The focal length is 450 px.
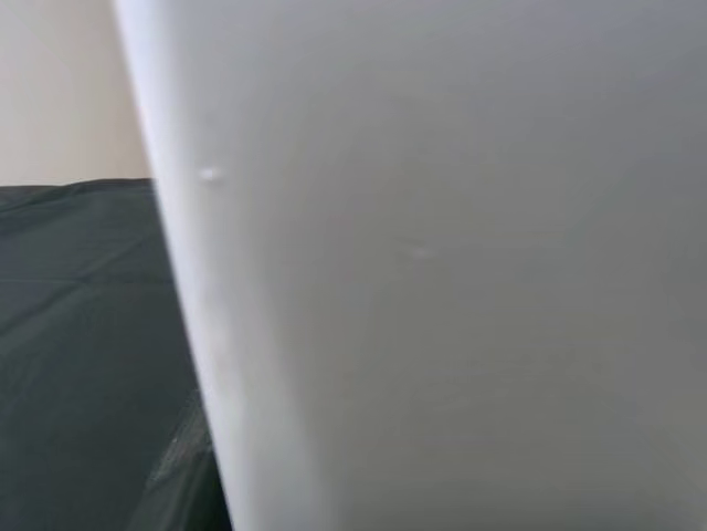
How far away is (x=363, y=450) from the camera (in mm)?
57

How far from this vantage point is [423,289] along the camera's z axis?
0.180ft

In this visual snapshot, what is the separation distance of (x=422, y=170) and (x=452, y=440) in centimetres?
3.7

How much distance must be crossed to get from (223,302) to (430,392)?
29 mm

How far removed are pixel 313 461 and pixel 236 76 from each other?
1.90 inches

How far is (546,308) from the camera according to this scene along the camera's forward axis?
0.06 meters

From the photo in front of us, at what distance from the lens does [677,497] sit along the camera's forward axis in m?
0.07

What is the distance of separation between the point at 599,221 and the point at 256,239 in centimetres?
4.7

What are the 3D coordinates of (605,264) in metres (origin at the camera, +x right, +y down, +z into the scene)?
(0.035, 0.001, 0.062)

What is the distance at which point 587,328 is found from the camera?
0.213 ft

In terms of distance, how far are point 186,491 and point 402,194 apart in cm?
4.7

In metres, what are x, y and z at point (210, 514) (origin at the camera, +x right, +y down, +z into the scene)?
(-0.020, 0.035, 0.061)

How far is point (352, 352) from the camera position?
0.06 m

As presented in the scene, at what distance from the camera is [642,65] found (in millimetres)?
52

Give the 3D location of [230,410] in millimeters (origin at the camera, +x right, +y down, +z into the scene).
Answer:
(-17, 20, 60)

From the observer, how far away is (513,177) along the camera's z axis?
0.06 meters

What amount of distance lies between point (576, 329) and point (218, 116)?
0.185 ft

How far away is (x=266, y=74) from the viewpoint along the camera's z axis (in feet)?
0.17
